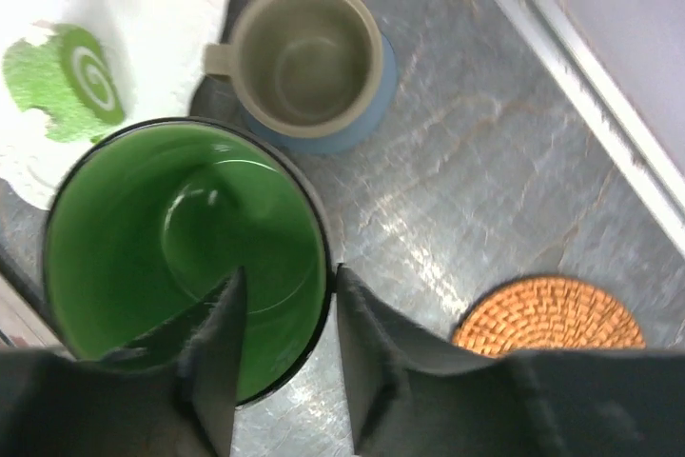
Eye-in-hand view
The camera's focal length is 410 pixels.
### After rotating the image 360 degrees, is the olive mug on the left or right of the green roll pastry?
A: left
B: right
B

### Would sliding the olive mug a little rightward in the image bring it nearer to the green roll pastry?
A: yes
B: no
B

